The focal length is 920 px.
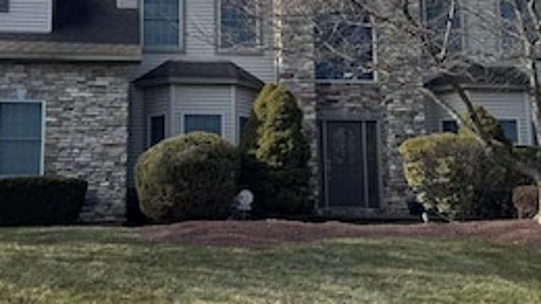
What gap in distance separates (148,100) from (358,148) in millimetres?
4653

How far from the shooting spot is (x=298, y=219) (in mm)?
17680

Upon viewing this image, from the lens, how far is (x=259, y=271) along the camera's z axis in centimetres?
1137

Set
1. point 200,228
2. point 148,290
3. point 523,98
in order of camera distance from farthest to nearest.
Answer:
point 523,98 > point 200,228 > point 148,290

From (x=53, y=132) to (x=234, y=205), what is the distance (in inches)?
151

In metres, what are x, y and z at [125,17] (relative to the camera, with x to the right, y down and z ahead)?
(-3.05, -2.83, 19.09)

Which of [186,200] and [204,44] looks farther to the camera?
[204,44]

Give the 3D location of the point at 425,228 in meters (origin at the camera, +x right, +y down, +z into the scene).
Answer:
(2.41, 1.17, 14.82)

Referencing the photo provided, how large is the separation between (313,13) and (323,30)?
920 mm

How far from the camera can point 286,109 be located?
17.8 meters

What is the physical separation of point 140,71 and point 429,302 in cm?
1081

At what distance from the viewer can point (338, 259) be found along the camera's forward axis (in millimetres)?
12251

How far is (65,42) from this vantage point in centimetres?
1779

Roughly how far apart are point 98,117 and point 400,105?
6.48m

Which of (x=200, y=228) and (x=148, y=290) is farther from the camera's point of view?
(x=200, y=228)

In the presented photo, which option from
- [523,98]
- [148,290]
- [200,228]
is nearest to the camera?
[148,290]

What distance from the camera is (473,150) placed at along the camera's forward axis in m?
17.7

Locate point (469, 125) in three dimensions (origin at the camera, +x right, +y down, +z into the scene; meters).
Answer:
(3.04, -0.42, 14.45)

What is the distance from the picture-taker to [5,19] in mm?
17974

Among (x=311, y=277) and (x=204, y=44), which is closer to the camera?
(x=311, y=277)

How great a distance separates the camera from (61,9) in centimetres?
1927

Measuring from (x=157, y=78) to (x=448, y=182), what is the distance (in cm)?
613

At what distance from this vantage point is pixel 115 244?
12821 millimetres
